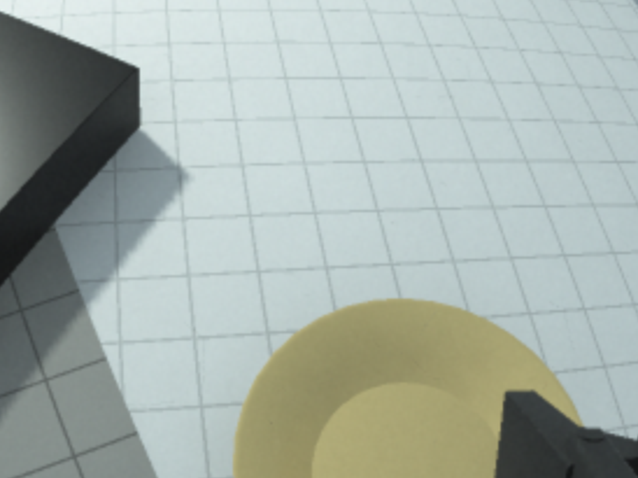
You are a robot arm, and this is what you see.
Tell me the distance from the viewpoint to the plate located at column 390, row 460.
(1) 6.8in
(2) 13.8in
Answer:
2
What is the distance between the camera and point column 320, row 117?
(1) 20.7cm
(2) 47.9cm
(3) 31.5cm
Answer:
2
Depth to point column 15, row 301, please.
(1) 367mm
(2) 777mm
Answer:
1
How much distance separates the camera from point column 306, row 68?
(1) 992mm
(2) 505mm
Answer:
2
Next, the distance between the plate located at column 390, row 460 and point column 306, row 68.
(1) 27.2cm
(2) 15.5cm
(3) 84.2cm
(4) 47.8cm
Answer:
1
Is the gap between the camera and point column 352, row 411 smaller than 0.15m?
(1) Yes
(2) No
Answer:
2
